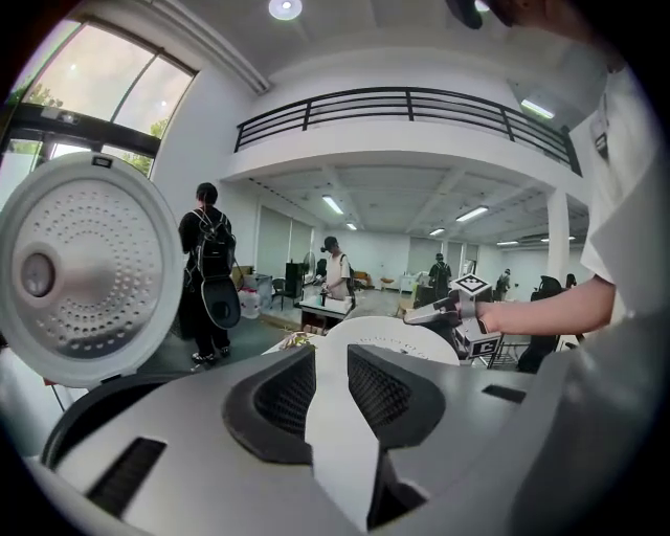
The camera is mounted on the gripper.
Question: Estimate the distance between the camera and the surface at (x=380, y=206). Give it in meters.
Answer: 3.97

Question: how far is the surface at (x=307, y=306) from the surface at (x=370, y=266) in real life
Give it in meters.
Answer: 3.84

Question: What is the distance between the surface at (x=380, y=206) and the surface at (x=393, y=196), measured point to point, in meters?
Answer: 0.75

